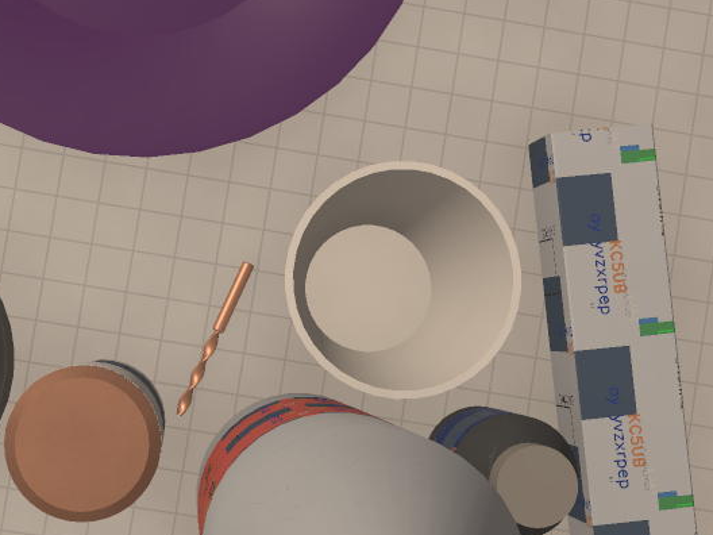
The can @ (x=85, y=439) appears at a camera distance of 47.0 centimeters.
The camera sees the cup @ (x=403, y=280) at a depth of 61.8 centimeters.
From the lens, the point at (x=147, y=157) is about 59.5 centimeters away.
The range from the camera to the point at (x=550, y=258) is 61.3 centimeters.
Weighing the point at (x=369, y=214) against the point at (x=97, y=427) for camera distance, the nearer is the point at (x=97, y=427).
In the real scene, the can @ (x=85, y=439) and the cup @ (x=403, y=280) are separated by 19.2 centimeters, point to point.
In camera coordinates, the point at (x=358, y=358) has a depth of 58.8 centimeters.
